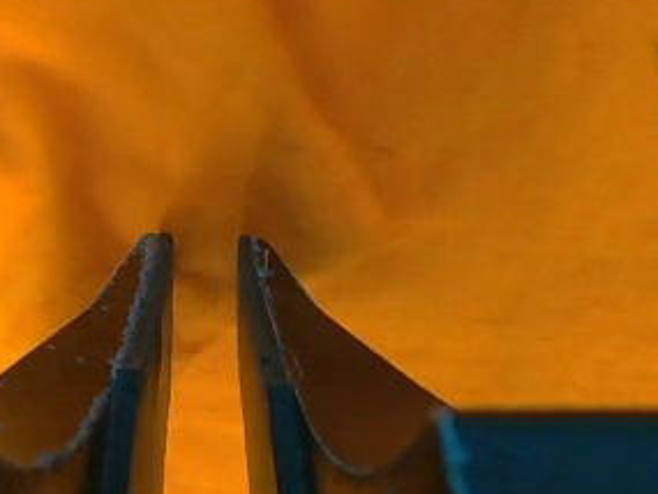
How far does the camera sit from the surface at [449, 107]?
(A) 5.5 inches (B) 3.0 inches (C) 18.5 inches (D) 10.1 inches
(A)
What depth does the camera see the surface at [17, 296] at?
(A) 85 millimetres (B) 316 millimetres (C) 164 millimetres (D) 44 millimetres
(C)
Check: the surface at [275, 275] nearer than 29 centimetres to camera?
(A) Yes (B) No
(A)
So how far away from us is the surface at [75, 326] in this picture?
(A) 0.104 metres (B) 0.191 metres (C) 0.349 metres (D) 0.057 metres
(A)
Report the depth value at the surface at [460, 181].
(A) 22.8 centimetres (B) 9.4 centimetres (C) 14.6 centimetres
(C)
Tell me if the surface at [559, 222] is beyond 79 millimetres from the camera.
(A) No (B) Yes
(B)
